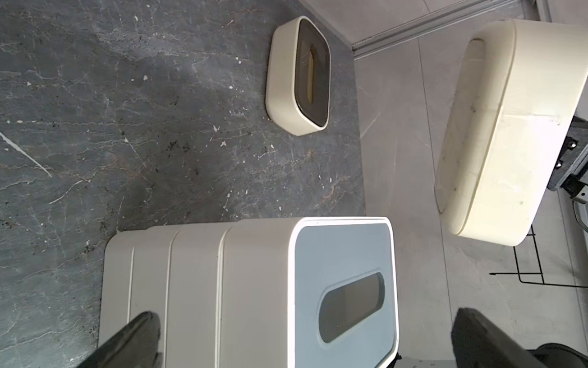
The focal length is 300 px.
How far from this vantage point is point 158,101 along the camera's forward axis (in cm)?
37.5

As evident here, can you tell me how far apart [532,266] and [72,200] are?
0.81 meters

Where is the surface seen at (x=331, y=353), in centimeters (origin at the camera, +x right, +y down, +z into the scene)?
(2.5, 10.3, 20.7)

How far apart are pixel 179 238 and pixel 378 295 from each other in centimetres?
18.4

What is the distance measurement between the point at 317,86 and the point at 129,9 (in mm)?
316

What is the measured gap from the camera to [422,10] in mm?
762

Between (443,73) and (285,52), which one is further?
(443,73)

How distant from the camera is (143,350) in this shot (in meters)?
0.09

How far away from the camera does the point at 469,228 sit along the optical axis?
286 millimetres

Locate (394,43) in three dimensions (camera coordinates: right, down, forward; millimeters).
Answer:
(302, -396, 865)

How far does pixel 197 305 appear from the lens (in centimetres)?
22.3

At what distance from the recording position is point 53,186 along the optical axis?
29.1 cm

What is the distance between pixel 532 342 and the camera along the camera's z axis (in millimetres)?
646

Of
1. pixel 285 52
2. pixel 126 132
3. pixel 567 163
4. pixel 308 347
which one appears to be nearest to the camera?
pixel 308 347

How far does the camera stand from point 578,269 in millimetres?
594

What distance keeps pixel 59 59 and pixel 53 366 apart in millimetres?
263

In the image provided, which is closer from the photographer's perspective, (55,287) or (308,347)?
(308,347)

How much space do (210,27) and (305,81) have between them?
0.17 m

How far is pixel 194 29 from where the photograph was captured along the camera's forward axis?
42.7 cm

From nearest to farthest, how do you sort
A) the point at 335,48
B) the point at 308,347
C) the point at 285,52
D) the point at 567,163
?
1. the point at 308,347
2. the point at 567,163
3. the point at 285,52
4. the point at 335,48

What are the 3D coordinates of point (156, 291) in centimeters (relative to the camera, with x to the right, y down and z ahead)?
(-11.0, 7.9, 25.6)

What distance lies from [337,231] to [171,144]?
0.849 feet

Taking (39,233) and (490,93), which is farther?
(39,233)
